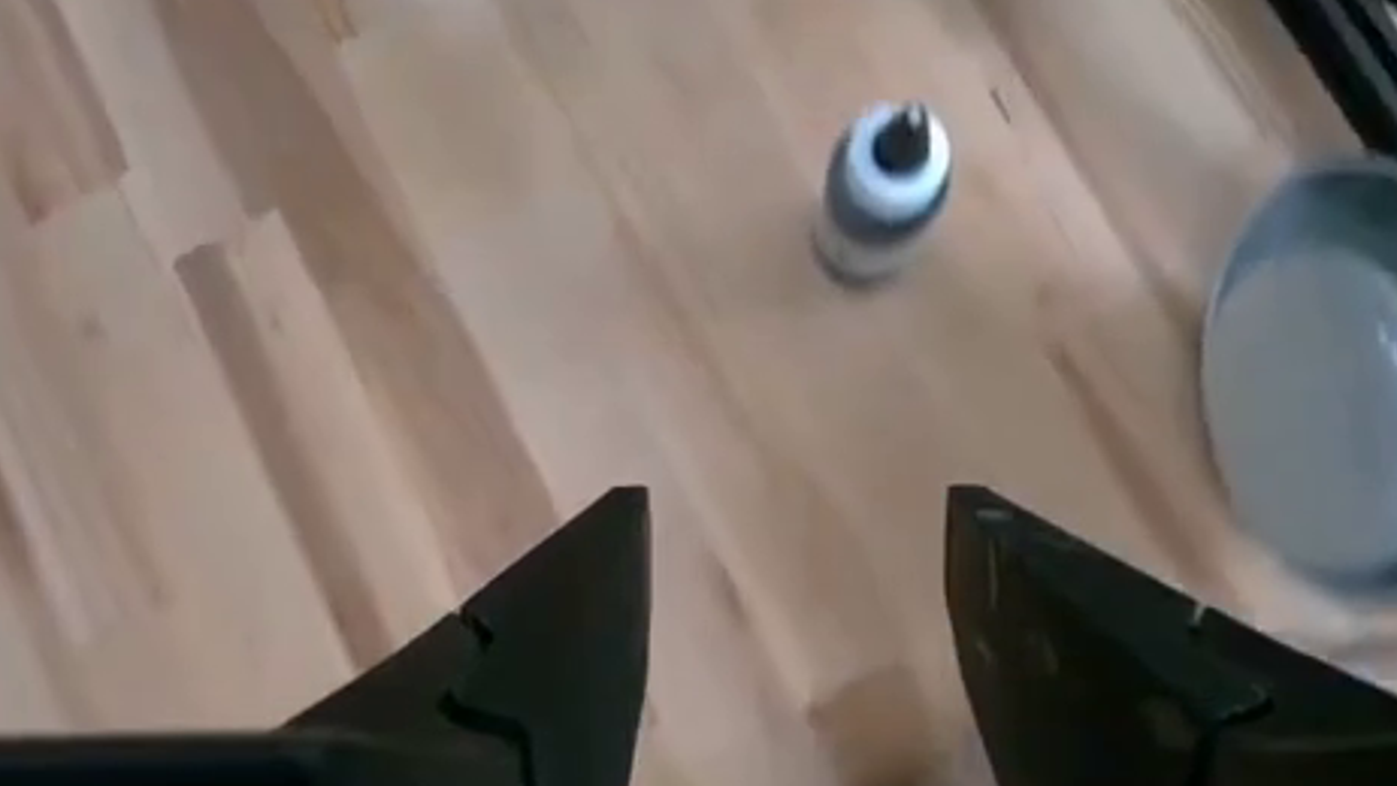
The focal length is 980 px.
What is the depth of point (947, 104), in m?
0.361
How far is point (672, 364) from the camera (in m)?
0.352
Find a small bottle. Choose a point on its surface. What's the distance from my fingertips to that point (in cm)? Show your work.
Where the fingertips would meet: at (807, 524), depth ~ 10.9 cm
Small bottle: at (890, 173), depth ~ 26.0 cm
Ahead = object depth - fingertip depth = 26.0 - 10.9 = 15.1 cm
Right of the fingertips ~ 3.7 cm
Down from the fingertips ~ -6.7 cm
Straight-line distance = sqrt(ahead**2 + right**2 + down**2) = sqrt(15.1**2 + 3.7**2 + (-6.7)**2) = 16.9 cm
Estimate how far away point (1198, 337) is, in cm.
34.6
